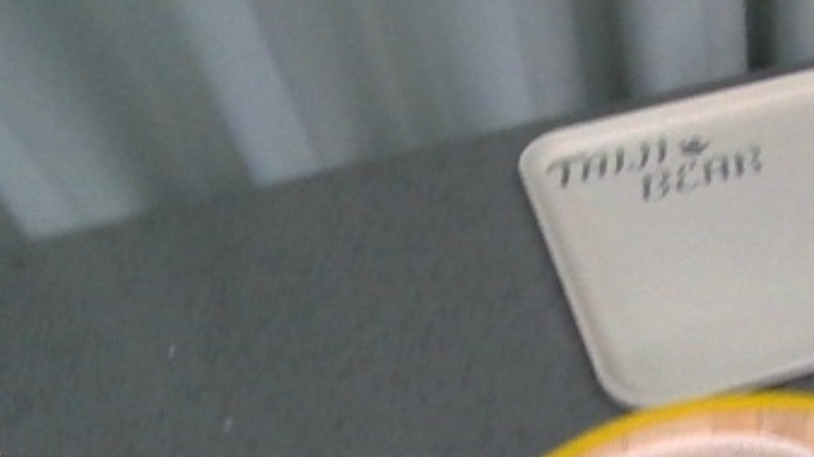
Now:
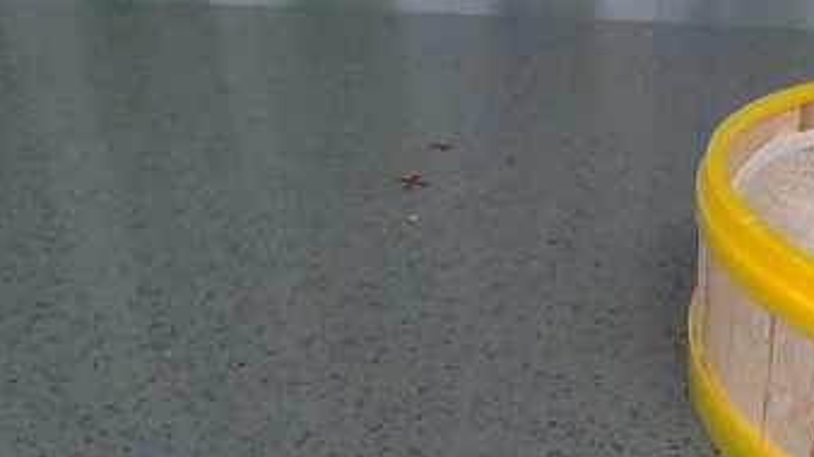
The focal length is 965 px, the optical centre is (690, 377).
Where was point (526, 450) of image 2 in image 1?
out of view
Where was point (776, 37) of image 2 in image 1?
[453, 161]
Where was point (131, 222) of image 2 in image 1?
out of view
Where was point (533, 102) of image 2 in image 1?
[212, 395]
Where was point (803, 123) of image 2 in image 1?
out of view
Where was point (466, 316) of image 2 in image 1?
out of view
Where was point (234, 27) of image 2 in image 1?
out of view
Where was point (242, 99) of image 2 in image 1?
out of view
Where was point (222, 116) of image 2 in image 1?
out of view
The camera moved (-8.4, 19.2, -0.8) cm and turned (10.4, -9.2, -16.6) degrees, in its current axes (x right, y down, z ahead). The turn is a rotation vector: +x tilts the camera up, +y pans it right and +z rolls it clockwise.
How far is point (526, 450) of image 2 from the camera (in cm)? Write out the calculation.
In image 1: out of view, so can't triangulate
Depth by eye ≈ 25.8 cm
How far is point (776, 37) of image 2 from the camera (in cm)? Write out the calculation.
In image 1: (453, 161)
Lens distortion: small
With the camera's turn undone = (453, 161) rotated by (-10.4, 9.2, 16.6) degrees = (658, 307)
Disparity in y = 307 - 37 = 270 px
Pixels from centre = 307 - 377 = -70 px
Depth = (focal length × move down - pixels from centre × move ahead) / disparity = (965 × 19.2 - (-70) × (-0.8)) / 270 = (18528 - 56) / 270 = 18472 / 270 = 68.4 cm
